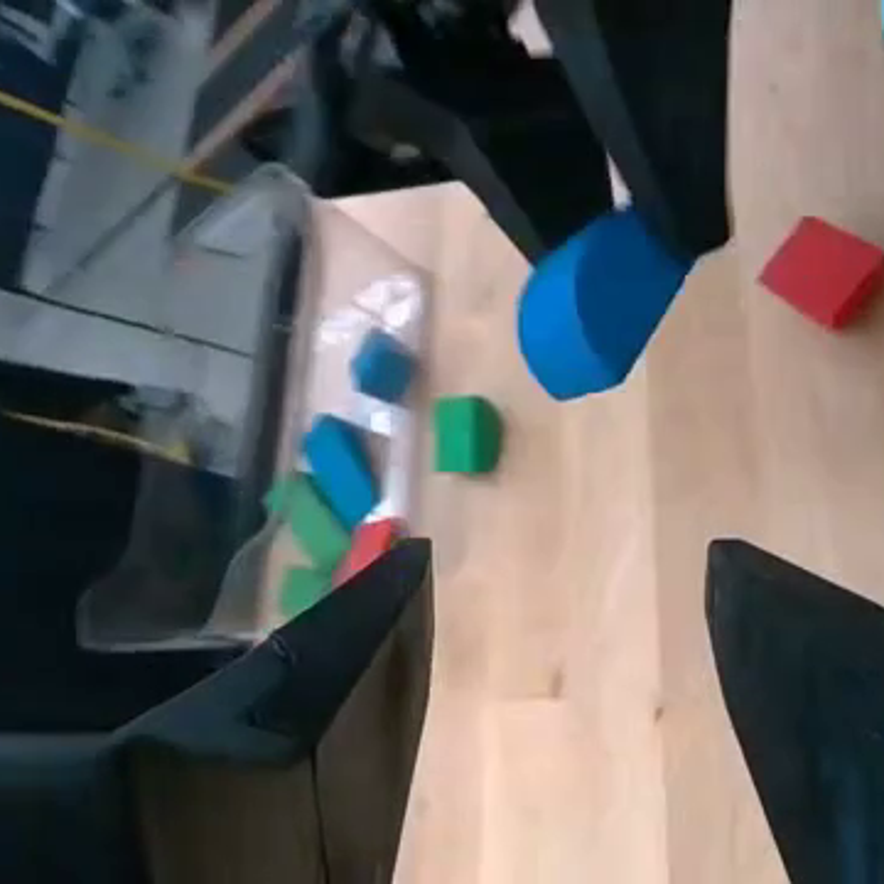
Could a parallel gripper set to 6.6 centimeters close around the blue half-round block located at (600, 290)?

yes

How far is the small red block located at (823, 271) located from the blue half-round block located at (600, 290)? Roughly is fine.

That's roughly 17 centimeters.

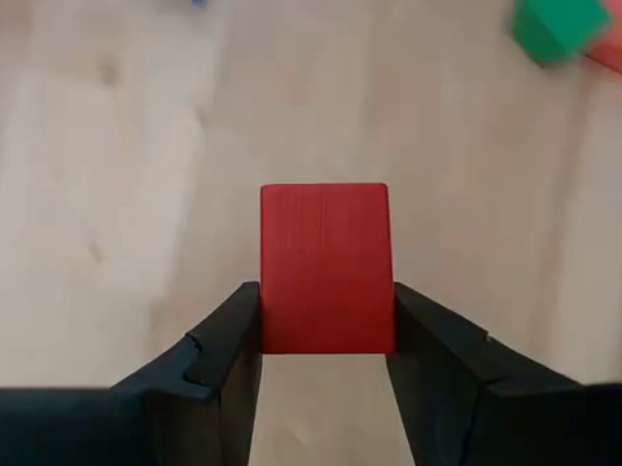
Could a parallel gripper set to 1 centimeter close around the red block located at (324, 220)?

no

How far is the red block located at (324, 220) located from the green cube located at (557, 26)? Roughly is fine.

That's roughly 19 centimeters.

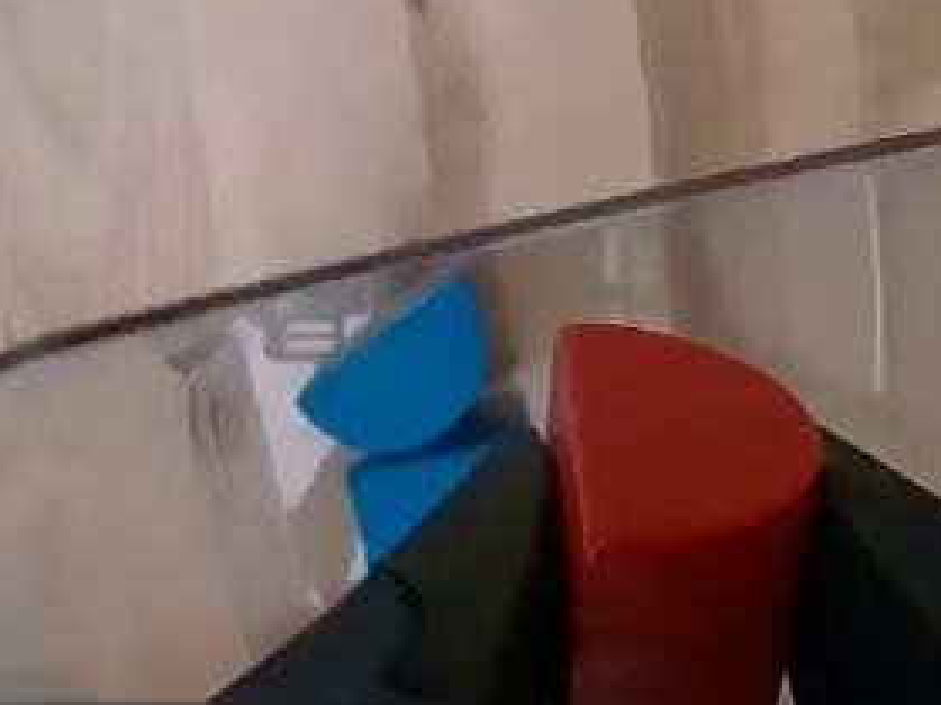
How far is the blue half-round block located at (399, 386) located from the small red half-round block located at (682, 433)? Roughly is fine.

That's roughly 12 centimeters.

